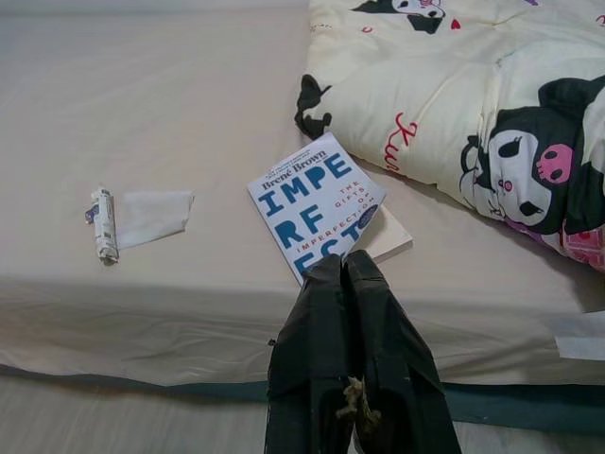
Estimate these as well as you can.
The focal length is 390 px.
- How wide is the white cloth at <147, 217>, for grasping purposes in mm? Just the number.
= 97
